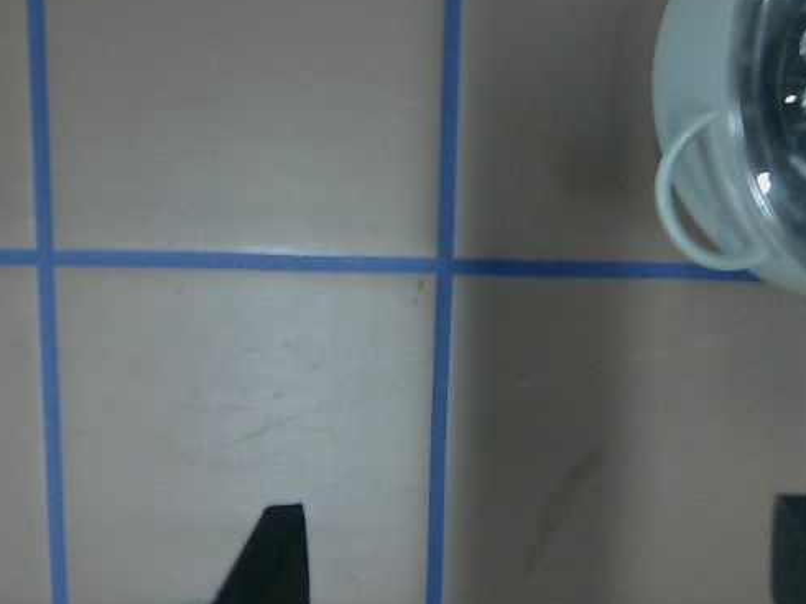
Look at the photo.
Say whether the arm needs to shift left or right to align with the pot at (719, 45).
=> Right
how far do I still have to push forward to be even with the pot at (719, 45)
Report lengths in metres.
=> 0.184 m
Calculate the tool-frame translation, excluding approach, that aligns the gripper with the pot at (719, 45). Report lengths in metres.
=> 0.094 m to the right and 0.125 m up
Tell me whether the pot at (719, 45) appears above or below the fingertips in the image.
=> Above
